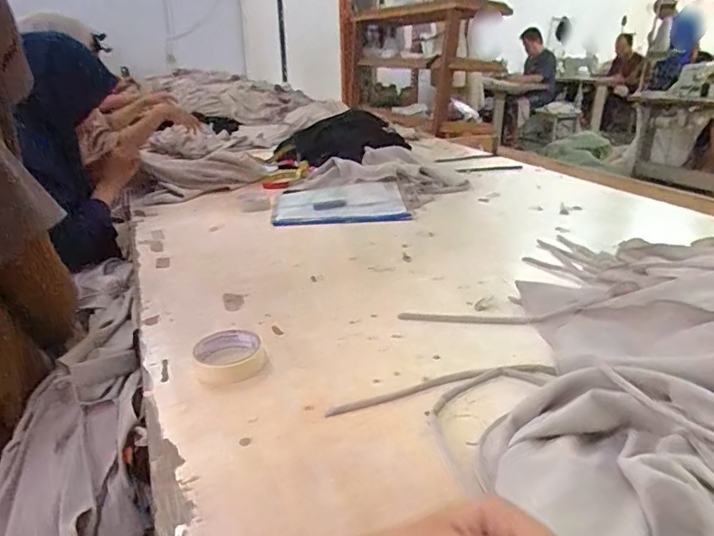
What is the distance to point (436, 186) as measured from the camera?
52.41 inches

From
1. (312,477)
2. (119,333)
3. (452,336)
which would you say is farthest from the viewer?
(119,333)

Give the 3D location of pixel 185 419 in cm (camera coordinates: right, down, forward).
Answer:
(-18.4, 16.2, 53.9)

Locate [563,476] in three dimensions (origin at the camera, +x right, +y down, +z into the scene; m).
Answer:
(0.160, 0.161, 0.390)

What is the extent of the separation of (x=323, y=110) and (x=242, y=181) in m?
0.756

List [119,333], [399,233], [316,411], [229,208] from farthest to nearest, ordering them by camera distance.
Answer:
[229,208]
[399,233]
[119,333]
[316,411]

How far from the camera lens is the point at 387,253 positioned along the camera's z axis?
952 mm

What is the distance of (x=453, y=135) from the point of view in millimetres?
2313

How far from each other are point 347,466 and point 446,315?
0.318 meters

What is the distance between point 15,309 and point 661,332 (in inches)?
32.18

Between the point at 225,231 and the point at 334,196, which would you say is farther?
the point at 334,196

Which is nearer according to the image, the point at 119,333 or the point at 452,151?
the point at 119,333

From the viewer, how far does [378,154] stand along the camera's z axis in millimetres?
1464

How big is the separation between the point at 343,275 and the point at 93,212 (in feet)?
2.421

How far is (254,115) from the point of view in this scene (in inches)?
102.28

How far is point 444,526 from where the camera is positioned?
25.2 cm

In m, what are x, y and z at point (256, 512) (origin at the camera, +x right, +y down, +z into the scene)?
(-0.085, 0.207, 0.427)

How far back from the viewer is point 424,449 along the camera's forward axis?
1.612 ft

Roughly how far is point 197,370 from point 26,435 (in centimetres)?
24.1

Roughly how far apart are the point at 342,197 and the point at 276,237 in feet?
0.852

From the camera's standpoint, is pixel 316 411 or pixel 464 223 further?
pixel 464 223

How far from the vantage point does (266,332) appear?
70.4cm

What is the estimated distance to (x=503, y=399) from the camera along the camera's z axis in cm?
55.1
